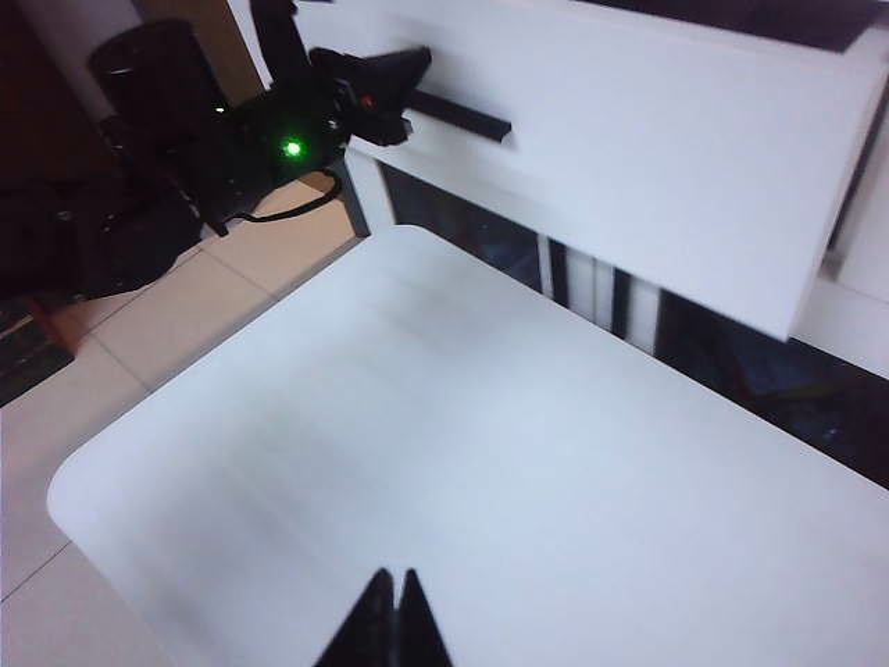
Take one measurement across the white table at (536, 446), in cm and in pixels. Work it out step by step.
Real size ≈ 64.5 cm
Opposite edges: (82, 446), (809, 446)
Apparent size = 809 − 82 = 727 px
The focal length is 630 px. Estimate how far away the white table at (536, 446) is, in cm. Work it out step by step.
Depth = focal length × real size ÷ apparent size = 630 × 64.5 ÷ 727 = 55.9 cm
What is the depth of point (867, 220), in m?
0.397
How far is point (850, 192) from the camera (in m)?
0.392
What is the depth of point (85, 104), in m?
1.895
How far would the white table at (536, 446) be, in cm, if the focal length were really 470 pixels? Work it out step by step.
Depth = focal length × real size ÷ apparent size = 470 × 64.5 ÷ 727 = 41.7 cm
